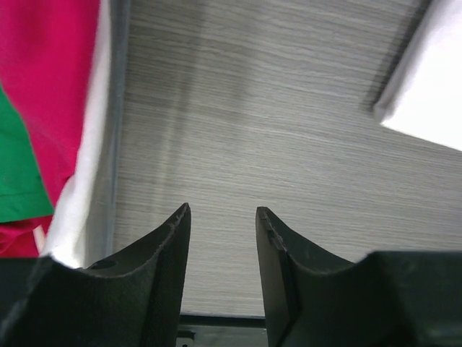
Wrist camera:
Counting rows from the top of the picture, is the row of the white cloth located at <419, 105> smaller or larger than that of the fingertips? smaller
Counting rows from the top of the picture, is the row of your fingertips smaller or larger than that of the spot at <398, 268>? smaller
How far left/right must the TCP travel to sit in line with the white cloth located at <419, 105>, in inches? 5.6 in right
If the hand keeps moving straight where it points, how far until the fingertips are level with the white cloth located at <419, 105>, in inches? approximately 3.5 in
